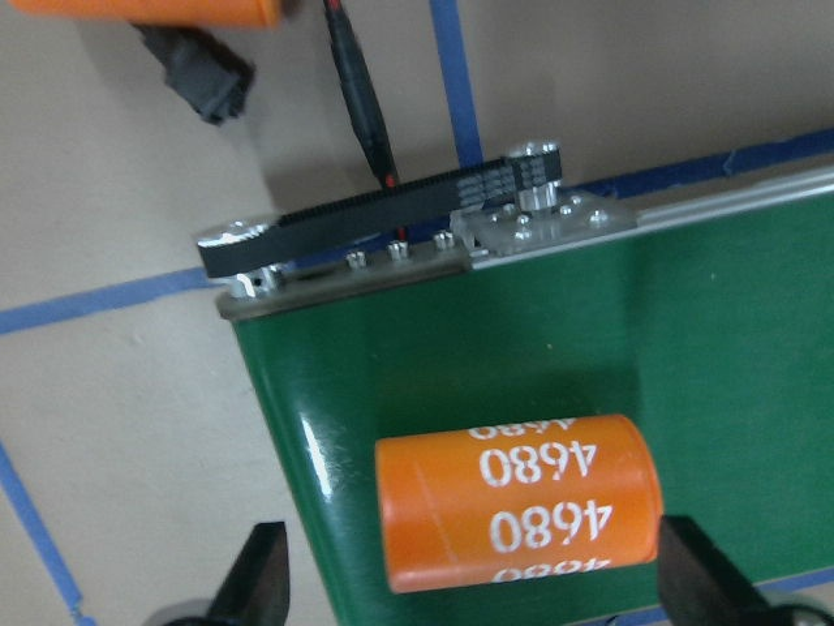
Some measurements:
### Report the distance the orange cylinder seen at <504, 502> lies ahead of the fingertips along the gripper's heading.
Around 2 centimeters

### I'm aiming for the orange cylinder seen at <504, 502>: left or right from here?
Right

